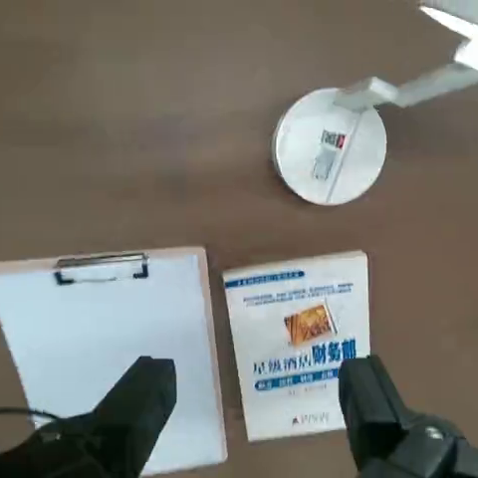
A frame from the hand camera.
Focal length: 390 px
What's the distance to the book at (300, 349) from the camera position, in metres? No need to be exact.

Looks like 0.48 metres.

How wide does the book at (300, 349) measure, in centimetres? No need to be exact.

Probably around 17 centimetres.

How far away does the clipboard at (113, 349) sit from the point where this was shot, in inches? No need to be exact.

The camera is 18 inches from the clipboard at (113, 349).

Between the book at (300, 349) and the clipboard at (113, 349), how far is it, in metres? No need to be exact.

0.22 metres

